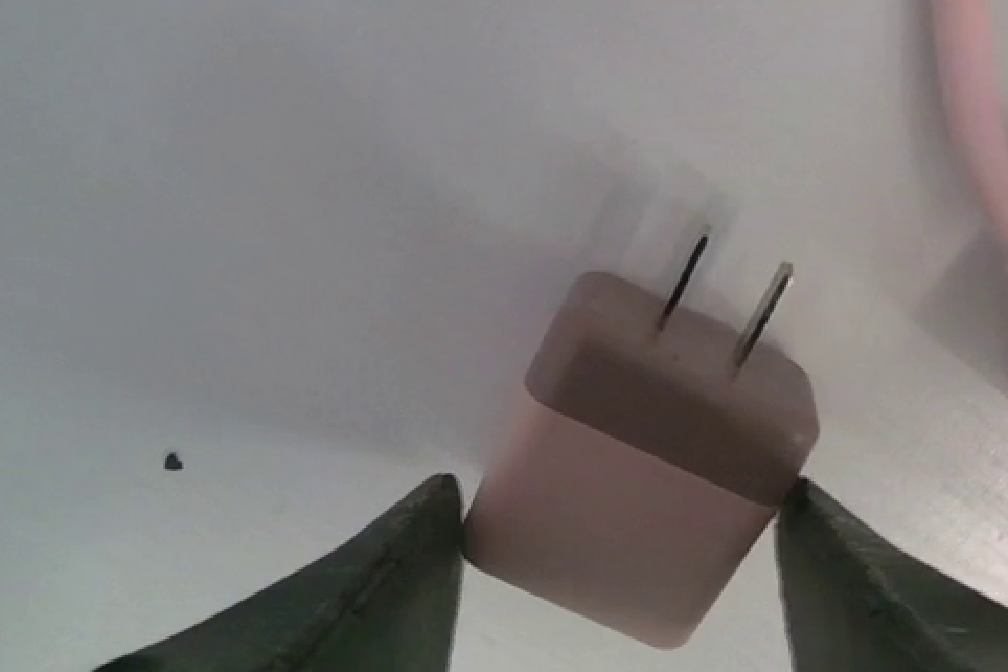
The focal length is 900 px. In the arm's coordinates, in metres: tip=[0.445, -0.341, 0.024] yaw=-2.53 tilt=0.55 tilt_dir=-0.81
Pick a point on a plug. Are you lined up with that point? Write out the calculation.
Plug: at (645, 472)
Where the gripper would land: (618, 490)
Offset right in the image ~ 0.006 m
Offset up in the image ~ 0.012 m
Image right, in the arm's axes = (cos(yaw), sin(yaw)) = (cos(-2.53), sin(-2.53)) = (-0.819, -0.574)
Image up, in the arm's axes = (-sin(yaw), cos(yaw)) = (0.574, -0.819)
Move = offset right * image right + offset up * image up = 0.006 * (-0.819, -0.574) + 0.012 * (0.574, -0.819) = (0.002, -0.013) m
New position = tip + move = (0.445, -0.341) + (0.002, -0.013) = (0.447, -0.354) m
Length of the move = sqrt(0.002**2 + (-0.013)**2) = 0.013 m
Lined up (within 0.02 m)? 0.013 < 0.02, so yes
